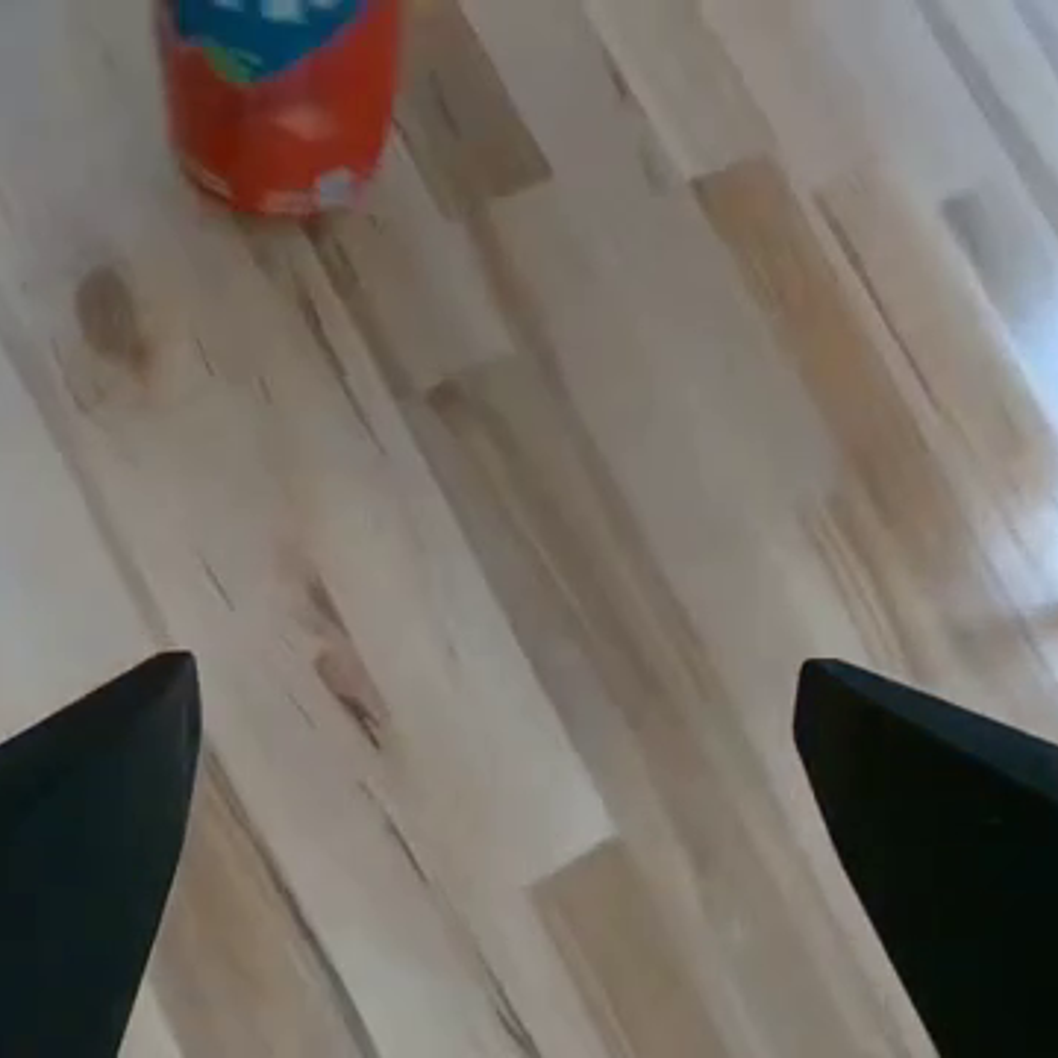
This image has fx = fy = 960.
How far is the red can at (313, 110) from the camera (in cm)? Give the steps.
Real size ≈ 6.2 cm
Endpoints: (168, 110), (392, 110)
Apparent size = 392 - 168 = 224 px
Depth = focal length · real size / apparent size = 960 · 6.2 / 224 = 26.6 cm
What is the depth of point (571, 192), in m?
0.323
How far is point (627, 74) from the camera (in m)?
0.338
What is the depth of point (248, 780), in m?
0.262
